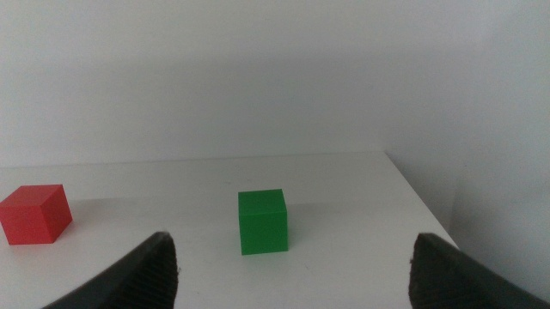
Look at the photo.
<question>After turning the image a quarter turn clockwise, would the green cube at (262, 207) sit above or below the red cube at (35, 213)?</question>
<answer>Below</answer>
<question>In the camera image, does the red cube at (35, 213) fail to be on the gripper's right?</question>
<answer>Yes</answer>
